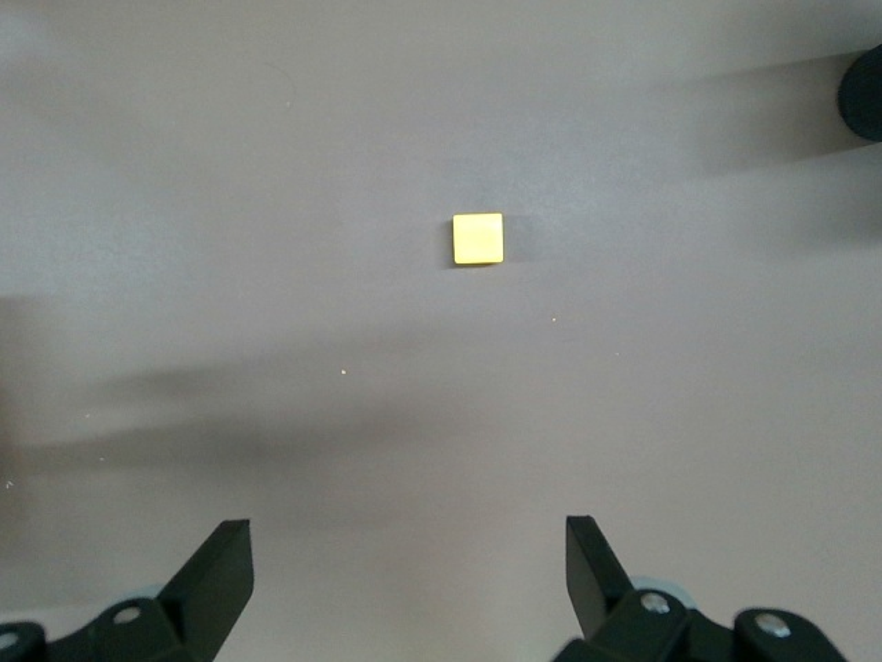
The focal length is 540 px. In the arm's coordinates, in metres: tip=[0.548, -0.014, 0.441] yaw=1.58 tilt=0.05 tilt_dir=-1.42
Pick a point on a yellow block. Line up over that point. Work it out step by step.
Yellow block: at (476, 231)
Going straight down, the gripper lands at: (450, 337)
Offset right in the image ≈ 0.028 m
Offset up in the image ≈ 0.116 m
Image right, in the arm's axes = (cos(yaw), sin(yaw)) = (cos(1.58), sin(1.58)) = (-0.009, 1.000)
Image up, in the arm's axes = (-sin(yaw), cos(yaw)) = (-1.000, -0.009)
Move = offset right * image right + offset up * image up = 0.028 * (-0.009, 1.000) + 0.116 * (-1.000, -0.009) = (-0.116, 0.027) m
Target = tip + move = (0.548, -0.014) + (-0.116, 0.027) = (0.432, 0.013) m
Length of the move = sqrt((-0.116)^2 + 0.027^2) = 0.119 m
Lined up already (within 0.02 m)? 0.119 >= 0.02, so no
